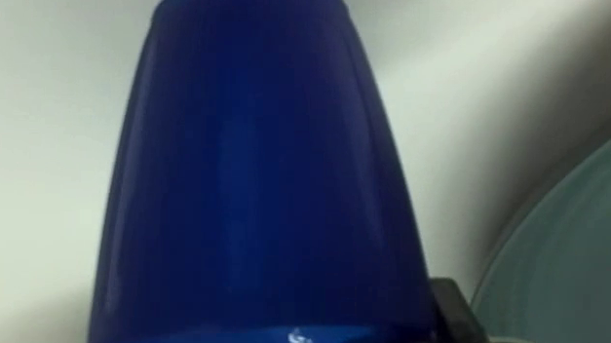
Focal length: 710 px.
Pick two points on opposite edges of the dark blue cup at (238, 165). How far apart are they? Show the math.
Physical size ~ 6.2 cm
Endpoints: (114, 167), (399, 164)
Size in pixels = sqrt((399 - 114)**2 + (167 - 164)**2) = 285 px
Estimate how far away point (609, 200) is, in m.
0.240
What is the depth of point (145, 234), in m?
0.139
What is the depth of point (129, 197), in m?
0.147
